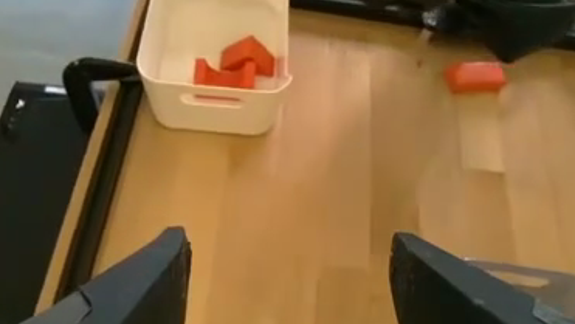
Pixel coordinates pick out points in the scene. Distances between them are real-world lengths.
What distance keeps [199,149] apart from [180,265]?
42.2cm

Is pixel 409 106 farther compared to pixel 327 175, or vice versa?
pixel 409 106

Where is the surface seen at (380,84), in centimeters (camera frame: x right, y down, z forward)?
(10.4, -8.8, 58.4)

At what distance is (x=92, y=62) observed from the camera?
48.4 cm

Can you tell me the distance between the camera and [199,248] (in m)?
0.453

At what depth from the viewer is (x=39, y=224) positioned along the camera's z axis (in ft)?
2.425

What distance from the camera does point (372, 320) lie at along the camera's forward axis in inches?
17.45

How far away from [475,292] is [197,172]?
43.1 cm

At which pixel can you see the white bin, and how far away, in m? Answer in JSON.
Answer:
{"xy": [210, 34], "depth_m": 0.567}

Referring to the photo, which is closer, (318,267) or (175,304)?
(175,304)

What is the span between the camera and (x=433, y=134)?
0.557m

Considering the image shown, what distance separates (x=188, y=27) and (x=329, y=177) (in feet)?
0.781

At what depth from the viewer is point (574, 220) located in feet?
1.724

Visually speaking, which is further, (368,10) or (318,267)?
(368,10)

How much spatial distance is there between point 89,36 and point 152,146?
128.3 centimetres

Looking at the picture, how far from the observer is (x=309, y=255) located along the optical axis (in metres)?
0.465

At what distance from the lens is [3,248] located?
71.2 cm

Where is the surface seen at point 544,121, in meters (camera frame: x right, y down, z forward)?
(0.289, -0.045, 0.589)
